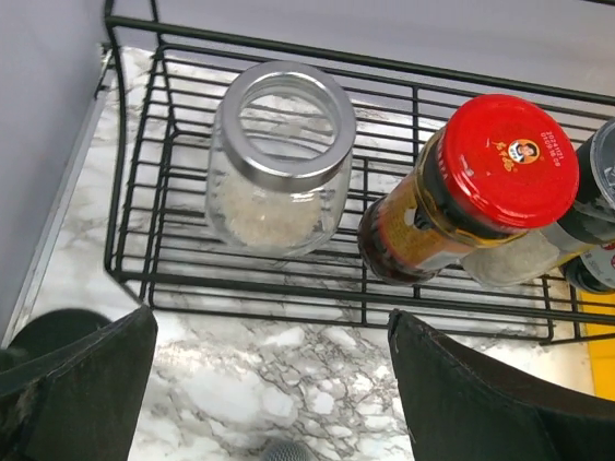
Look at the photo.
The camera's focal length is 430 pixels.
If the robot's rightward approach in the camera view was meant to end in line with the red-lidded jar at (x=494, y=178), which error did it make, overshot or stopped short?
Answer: stopped short
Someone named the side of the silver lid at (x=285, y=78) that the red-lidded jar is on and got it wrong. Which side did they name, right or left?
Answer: left
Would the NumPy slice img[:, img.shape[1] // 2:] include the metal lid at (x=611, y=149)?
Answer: yes
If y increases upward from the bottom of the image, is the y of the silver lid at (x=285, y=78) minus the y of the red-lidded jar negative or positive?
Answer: positive
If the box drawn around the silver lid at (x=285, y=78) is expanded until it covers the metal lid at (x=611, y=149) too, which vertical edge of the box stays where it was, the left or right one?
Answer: left
